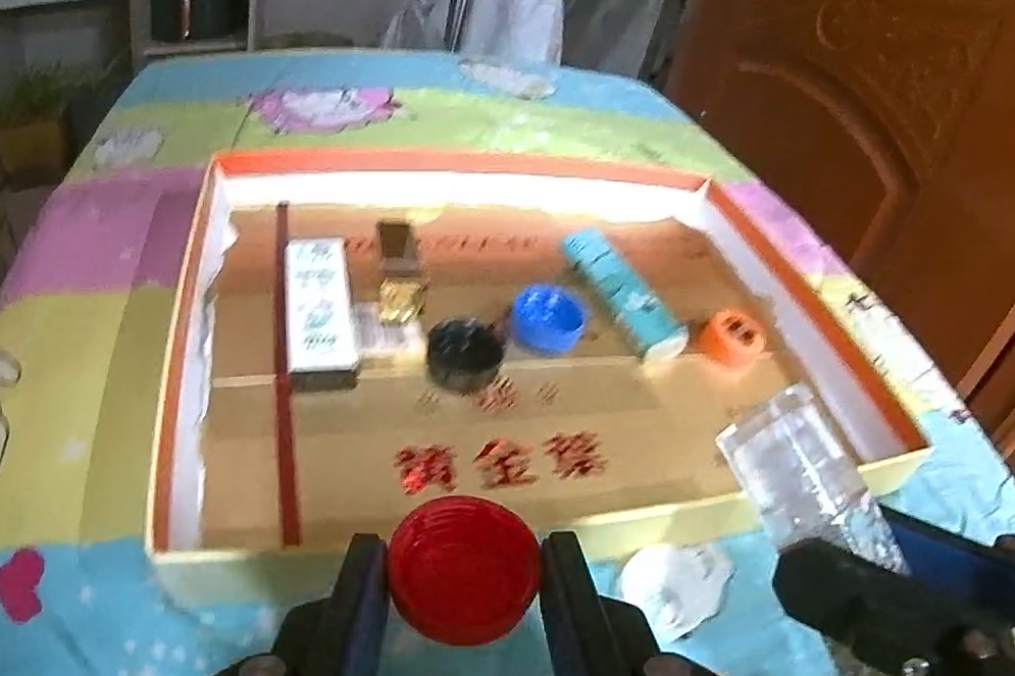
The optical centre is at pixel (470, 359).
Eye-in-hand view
Q1. how far is the teal tube from the camera along each axis (x right, y down, z forward)? give three numbers in centimetres.
A1. (7.2, -4.6, 28.2)

